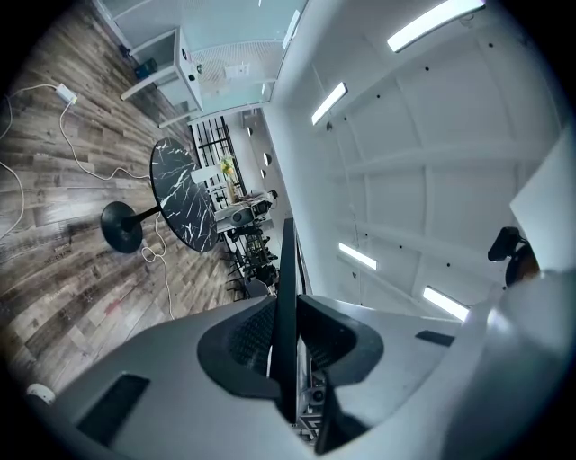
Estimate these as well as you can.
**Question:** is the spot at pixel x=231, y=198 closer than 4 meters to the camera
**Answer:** yes

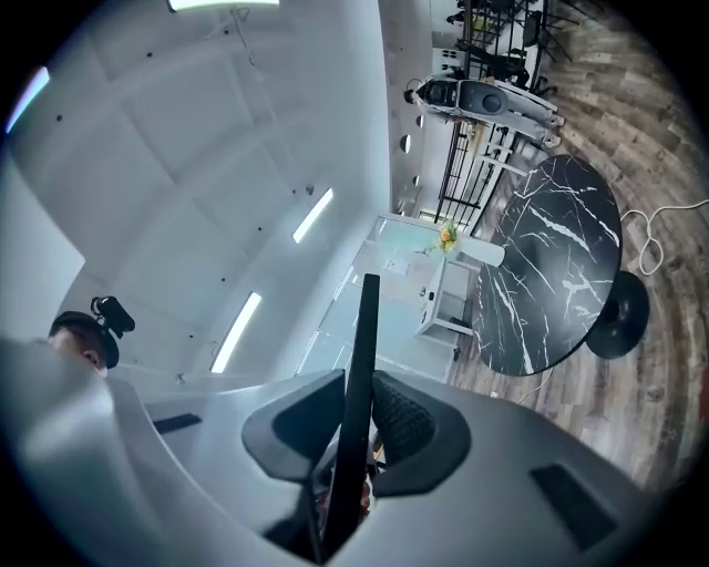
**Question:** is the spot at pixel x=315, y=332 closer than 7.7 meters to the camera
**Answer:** yes

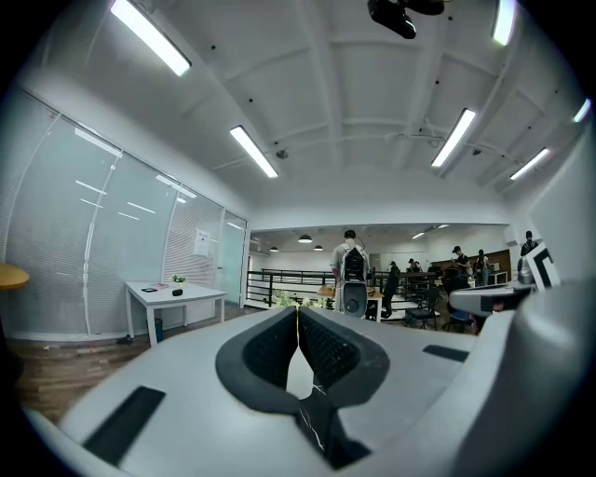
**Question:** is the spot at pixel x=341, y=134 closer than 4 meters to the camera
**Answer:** yes

